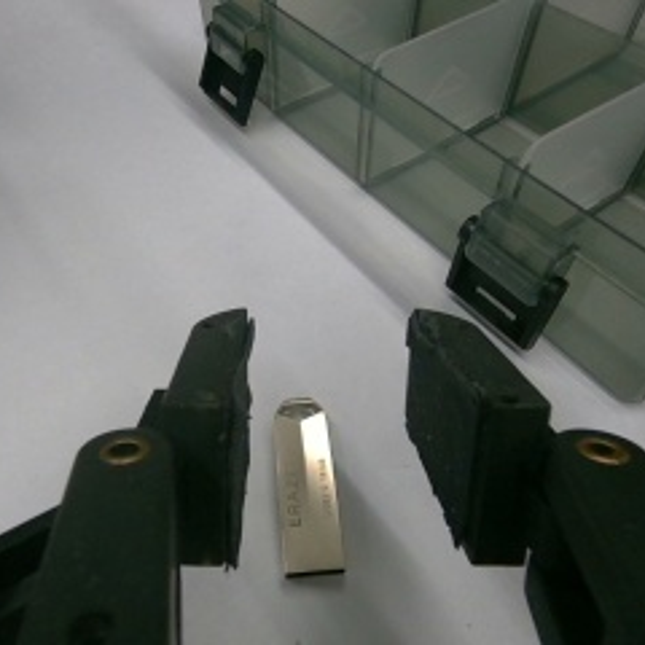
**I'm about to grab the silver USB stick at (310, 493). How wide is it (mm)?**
about 13 millimetres

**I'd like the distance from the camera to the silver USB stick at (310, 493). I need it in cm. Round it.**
about 12 centimetres

